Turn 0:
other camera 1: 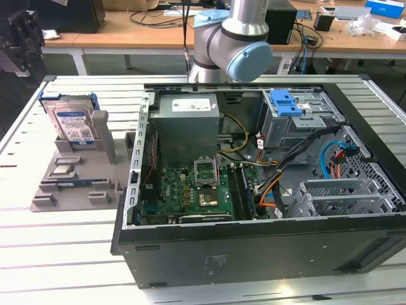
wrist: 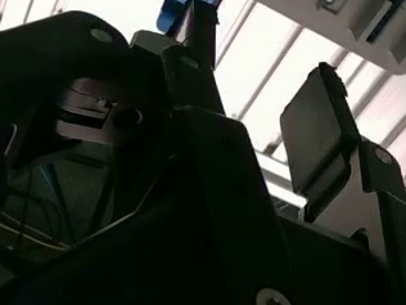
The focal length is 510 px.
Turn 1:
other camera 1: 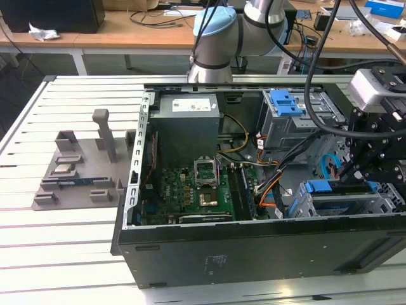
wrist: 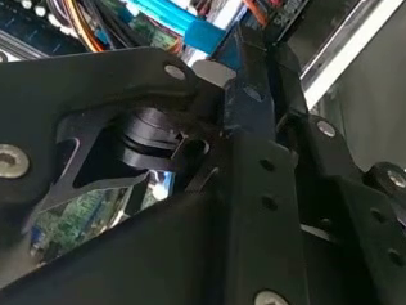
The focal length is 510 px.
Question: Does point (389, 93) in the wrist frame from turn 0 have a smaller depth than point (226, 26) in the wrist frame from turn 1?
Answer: No.

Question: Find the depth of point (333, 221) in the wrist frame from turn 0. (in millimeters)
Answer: 118 mm.

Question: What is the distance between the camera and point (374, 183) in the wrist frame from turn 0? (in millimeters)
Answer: 113 mm.

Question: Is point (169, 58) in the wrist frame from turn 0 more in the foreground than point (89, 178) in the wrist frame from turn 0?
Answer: Yes.

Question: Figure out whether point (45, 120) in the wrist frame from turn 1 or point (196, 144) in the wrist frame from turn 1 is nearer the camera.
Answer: Point (45, 120) in the wrist frame from turn 1.

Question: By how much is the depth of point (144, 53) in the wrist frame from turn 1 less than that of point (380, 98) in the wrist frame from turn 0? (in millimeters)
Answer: 280 mm.

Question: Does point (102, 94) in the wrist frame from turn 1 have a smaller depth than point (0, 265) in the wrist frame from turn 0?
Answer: No.

